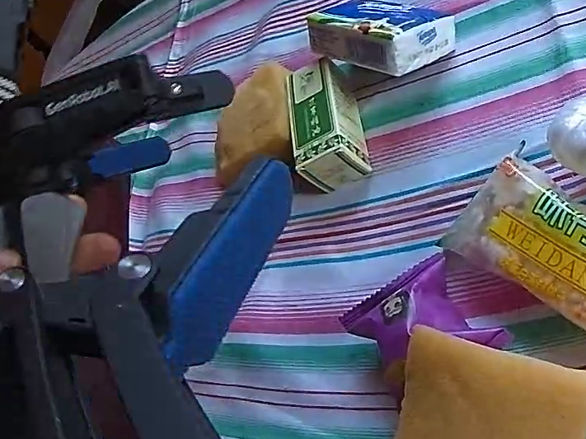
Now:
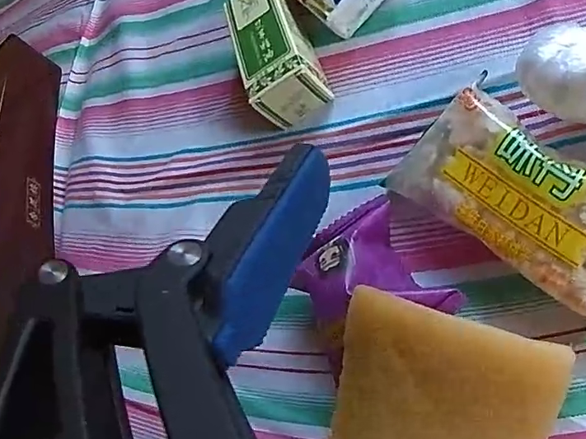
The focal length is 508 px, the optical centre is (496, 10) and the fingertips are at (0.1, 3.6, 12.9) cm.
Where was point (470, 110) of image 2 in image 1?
[509, 176]
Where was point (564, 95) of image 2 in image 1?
out of view
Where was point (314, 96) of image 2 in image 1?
[352, 169]
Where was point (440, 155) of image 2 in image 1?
[486, 216]
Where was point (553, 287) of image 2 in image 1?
out of view
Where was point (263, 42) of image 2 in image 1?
[313, 118]
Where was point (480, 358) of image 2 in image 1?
[520, 383]
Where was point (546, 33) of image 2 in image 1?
[573, 104]
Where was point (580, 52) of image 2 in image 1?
out of view
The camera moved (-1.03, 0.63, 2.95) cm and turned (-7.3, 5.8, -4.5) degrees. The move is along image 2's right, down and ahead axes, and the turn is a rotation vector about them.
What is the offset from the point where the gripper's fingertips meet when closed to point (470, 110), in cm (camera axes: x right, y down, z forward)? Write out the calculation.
Same point in image 1: (509, 176)
Lens distortion: small
Corrected for the turn = (509, 176) rotated by (7.3, -5.8, 4.5) degrees = (448, 106)
Shift in x = 448 - 470 = -22 px
Pixels from centre = 448 - 496 = -48 px
Depth = (focal length * move right - pixels from centre * move ahead) / shift = (508 * (-1.03) - (-48) * 2.95) / (-22) = (-523.24 - (-141.6)) / (-22) = -381.64 / (-22) = 17.3 cm
Right of the camera = (x - centre x) * depth / focal length = (470 - 496) * 17.3 / 508 = -0.9 cm
Down from the camera = (y - centre y) * depth / focal length = (110 - 10) * 17.3 / 508 = 3.4 cm
From the fingertips = (right, down, depth) - fingertips = (-0.9, 3.4, 17.3) - (0.1, 3.6, 12.9) = (-1.0, -0.2, 4.4) cm
Would closing now pinch that exact spot? no
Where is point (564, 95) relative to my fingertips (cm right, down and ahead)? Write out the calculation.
Same point in image 1: out of view, so can't triangulate
Estimated depth: about 16.7 cm
Right of the camera = (x - centre x) * depth / focal length = (564 - 496) * 16.7 / 508 = 2.2 cm
Down from the camera = (y - centre y) * depth / focal length = (95 - 10) * 16.7 / 508 = 2.8 cm
From the fingertips = (right, down, depth) - fingertips = (2.2, 2.8, 16.7) - (0.1, 3.6, 12.9) = (2.1, -0.8, 3.8) cm
Would closing now pinch that exact spot? no
